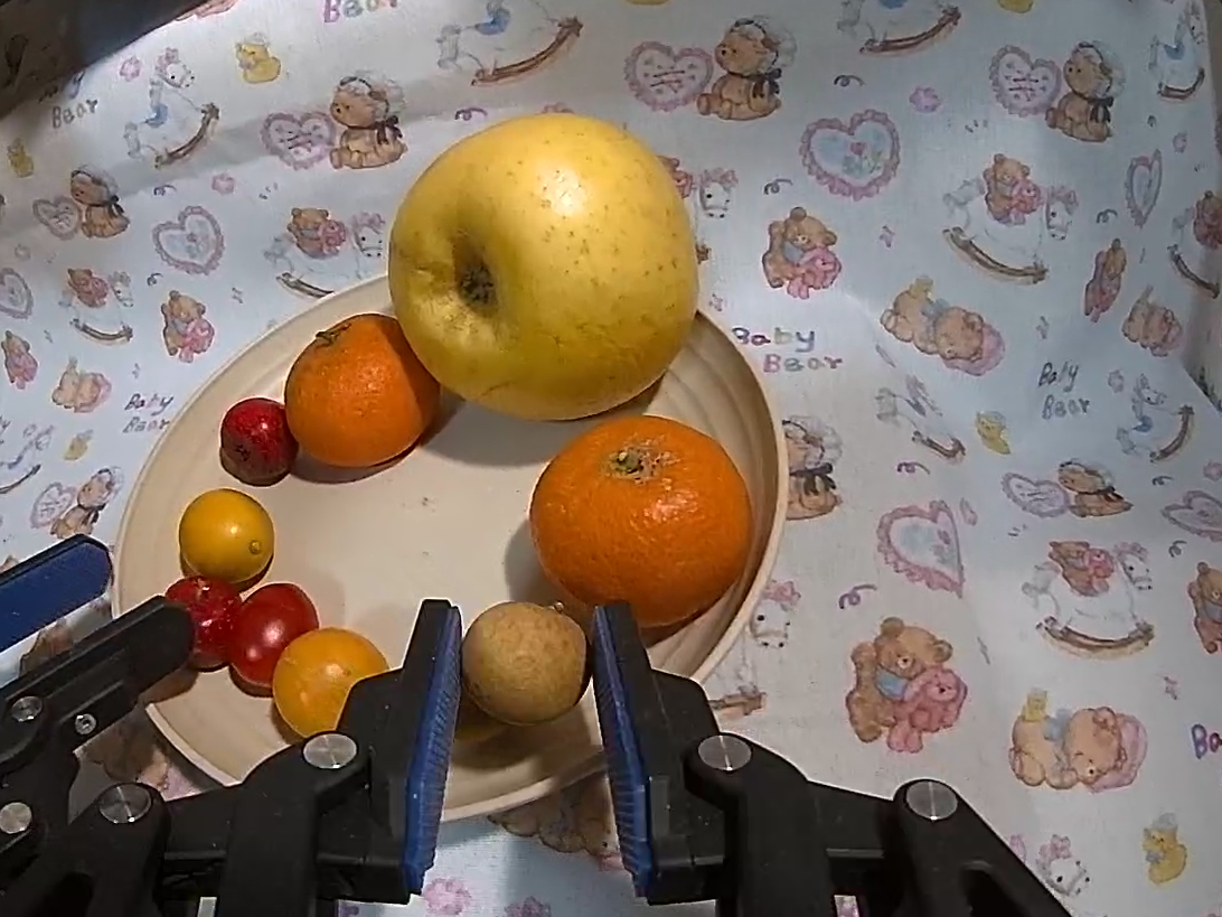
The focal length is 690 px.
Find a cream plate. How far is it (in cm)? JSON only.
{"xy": [435, 524], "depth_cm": 19.4}
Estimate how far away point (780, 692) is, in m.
0.147
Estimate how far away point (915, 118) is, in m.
0.191
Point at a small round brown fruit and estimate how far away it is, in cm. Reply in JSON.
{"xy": [523, 649], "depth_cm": 11.3}
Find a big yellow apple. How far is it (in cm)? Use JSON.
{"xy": [541, 251], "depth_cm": 15.0}
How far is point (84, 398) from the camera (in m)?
0.298
